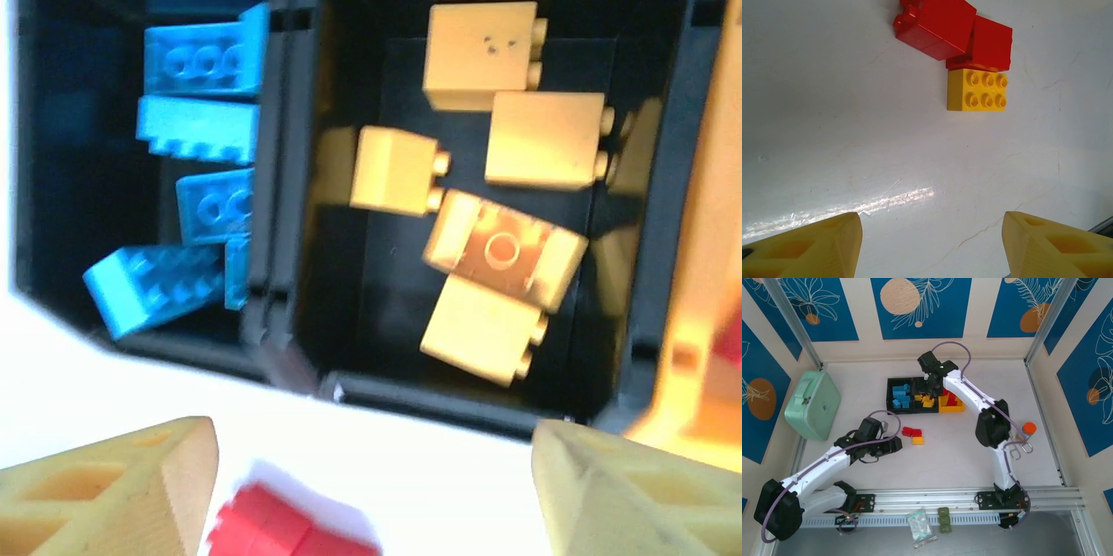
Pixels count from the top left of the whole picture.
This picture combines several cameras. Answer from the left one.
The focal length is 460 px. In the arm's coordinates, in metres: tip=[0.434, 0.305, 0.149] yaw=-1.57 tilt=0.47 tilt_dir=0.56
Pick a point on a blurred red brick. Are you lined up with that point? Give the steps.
Blurred red brick: at (284, 531)
Where the gripper would land: (435, 345)
Error right in the image ≈ -0.078 m
Error up in the image ≈ -0.106 m
Image right, in the arm's axes = (cos(yaw), sin(yaw)) = (cos(-1.57), sin(-1.57)) = (0.001, -1.000)
Image up, in the arm's axes = (-sin(yaw), cos(yaw)) = (1.000, 0.001)
Move = error right * image right + error up * image up = -0.078 * (0.001, -1.000) + (-0.106) * (1.000, 0.001) = (-0.106, 0.078) m
Target = tip + move = (0.434, 0.305) + (-0.106, 0.078) = (0.328, 0.383) m
Distance to move = sqrt((-0.106)^2 + 0.078^2) = 0.132 m
Lined up (within 0.02 m)? 0.132 >= 0.02, so no
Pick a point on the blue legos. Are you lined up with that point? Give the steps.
Blue legos: at (197, 81)
Where the gripper would land: (435, 345)
Error right in the image ≈ -0.117 m
Error up in the image ≈ 0.118 m
Image right, in the arm's axes = (cos(yaw), sin(yaw)) = (cos(-1.57), sin(-1.57)) = (0.001, -1.000)
Image up, in the arm's axes = (-sin(yaw), cos(yaw)) = (1.000, 0.001)
Move = error right * image right + error up * image up = -0.117 * (0.001, -1.000) + 0.118 * (1.000, 0.001) = (0.118, 0.117) m
Target = tip + move = (0.434, 0.305) + (0.118, 0.117) = (0.552, 0.422) m
Distance to move = sqrt(0.118^2 + 0.117^2) = 0.166 m
Lined up (within 0.02 m)? 0.166 >= 0.02, so no
